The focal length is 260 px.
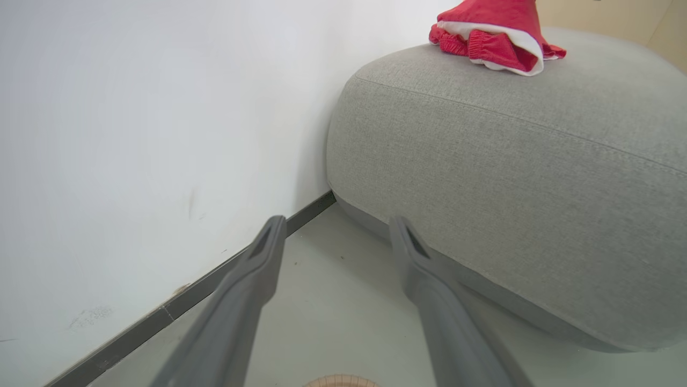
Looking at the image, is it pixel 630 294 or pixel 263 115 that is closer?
pixel 630 294

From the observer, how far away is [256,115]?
15.46 inches

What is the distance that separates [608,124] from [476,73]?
0.155 metres

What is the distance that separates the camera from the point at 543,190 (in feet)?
0.932

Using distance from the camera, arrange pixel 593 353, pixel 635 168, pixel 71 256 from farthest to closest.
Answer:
pixel 593 353 > pixel 71 256 > pixel 635 168

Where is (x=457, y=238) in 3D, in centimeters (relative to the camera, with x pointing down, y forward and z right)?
(7.7, 38.1, 16.6)

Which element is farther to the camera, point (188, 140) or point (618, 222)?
point (188, 140)

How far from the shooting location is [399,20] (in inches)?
21.53

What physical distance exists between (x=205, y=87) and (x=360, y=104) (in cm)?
21.6

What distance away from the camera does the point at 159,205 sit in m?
0.340

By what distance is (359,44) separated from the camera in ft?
1.604

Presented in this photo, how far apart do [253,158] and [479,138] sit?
329 mm

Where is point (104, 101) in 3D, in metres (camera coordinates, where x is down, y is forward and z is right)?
(-0.084, 0.251, -0.238)

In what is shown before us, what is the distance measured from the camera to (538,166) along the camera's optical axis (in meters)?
0.283

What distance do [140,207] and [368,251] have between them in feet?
1.310

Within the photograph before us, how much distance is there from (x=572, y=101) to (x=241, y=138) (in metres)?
0.424

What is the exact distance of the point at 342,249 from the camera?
0.556m

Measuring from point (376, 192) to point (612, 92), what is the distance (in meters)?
0.326

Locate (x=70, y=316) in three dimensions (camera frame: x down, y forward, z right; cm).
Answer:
(16.3, 30.5, -34.1)

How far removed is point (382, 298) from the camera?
0.470 metres

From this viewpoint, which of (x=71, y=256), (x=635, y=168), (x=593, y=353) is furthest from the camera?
(x=593, y=353)

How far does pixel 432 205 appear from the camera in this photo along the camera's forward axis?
1.253 ft

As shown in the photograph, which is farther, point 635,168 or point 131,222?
point 131,222
